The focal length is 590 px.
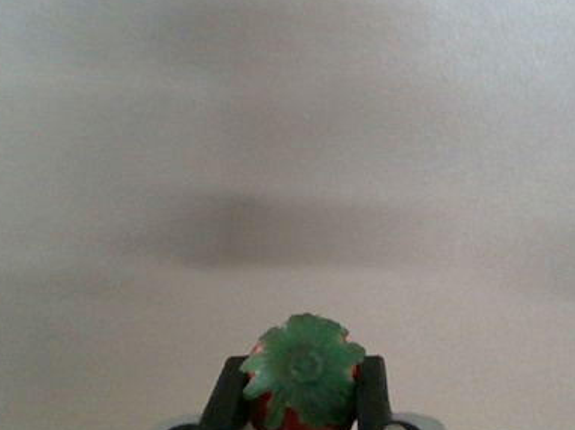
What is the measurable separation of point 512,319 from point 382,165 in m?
0.098

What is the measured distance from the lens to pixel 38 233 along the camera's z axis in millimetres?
291

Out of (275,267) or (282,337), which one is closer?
(282,337)

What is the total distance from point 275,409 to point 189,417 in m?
0.195

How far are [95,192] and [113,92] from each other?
48 millimetres

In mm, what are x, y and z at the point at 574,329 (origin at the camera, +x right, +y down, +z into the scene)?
(136, 55, 269)

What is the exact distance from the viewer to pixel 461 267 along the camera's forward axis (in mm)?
266

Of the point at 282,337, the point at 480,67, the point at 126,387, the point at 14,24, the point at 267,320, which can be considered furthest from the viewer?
the point at 126,387

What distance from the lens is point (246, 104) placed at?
0.254 m

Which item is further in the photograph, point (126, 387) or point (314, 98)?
point (126, 387)

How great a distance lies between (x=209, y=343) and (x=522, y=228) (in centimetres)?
16.2

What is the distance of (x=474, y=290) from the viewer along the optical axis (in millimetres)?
269

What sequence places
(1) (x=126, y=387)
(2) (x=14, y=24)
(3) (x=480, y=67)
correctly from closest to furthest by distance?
1. (3) (x=480, y=67)
2. (2) (x=14, y=24)
3. (1) (x=126, y=387)

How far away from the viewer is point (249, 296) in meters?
0.288

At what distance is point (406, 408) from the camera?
0.297m

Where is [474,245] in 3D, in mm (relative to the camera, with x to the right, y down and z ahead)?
(85, 14, 261)

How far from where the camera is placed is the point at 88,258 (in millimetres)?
292

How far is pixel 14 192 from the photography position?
0.285 m

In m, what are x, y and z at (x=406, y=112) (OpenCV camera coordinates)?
(0.051, -0.044, 0.244)

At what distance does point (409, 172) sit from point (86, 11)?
0.154m

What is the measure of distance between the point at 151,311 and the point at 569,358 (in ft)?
0.672

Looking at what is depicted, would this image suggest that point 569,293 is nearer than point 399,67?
No

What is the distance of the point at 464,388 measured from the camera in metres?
0.288
